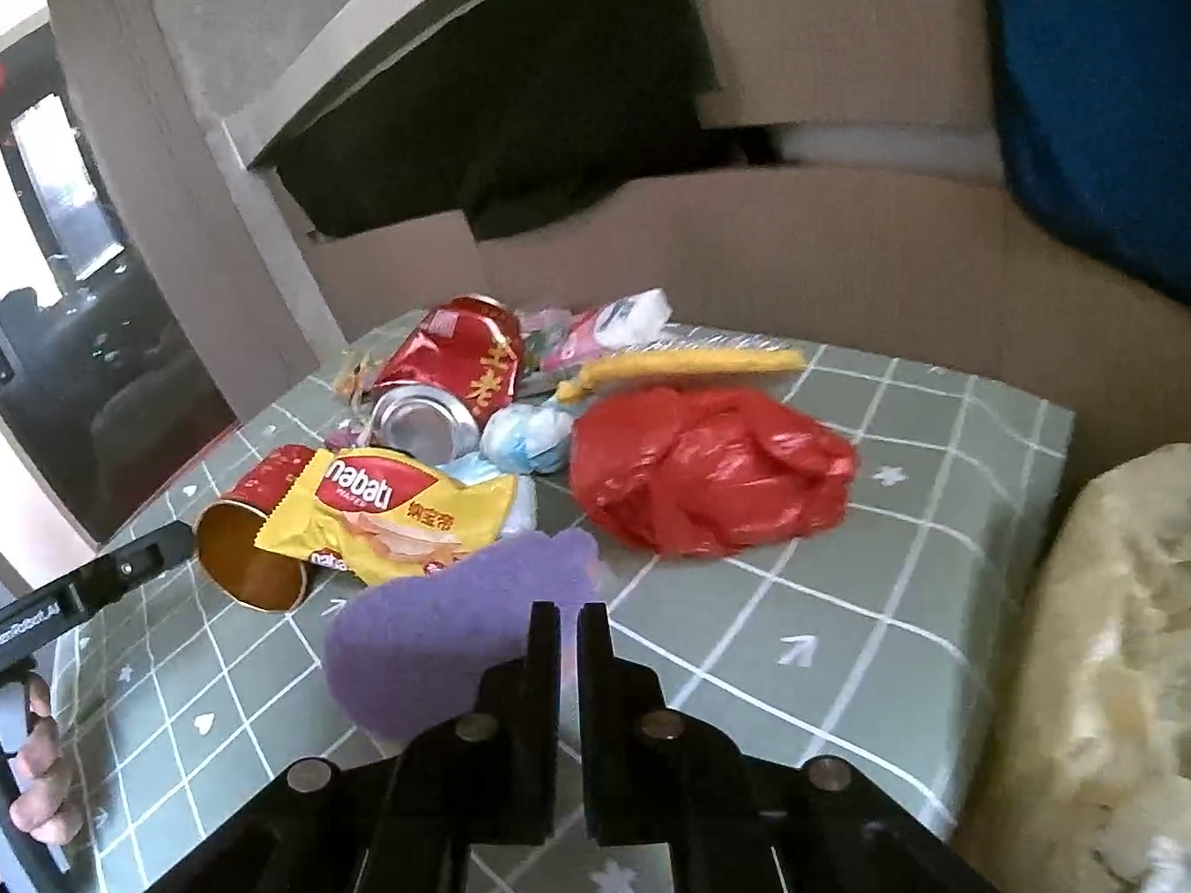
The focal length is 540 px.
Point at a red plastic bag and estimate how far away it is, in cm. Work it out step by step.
Location: (702, 470)
Edge pixels: (711, 557), (714, 386)
Apparent span = √((714 − 711)² + (557 − 386)²) = 171 px
Real span ≈ 6.2 cm
Distance from the camera = focal length × real span ÷ apparent span = 540 × 6.2 ÷ 171 = 19.6 cm
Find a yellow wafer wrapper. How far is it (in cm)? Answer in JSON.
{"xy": [391, 515], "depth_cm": 21.5}
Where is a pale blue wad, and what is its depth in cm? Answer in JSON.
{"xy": [525, 434], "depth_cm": 25.9}
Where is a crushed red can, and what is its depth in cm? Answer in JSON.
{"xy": [454, 382], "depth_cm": 30.3}
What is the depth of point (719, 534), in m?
0.188
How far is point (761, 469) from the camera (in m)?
0.178
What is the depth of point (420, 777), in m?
0.065
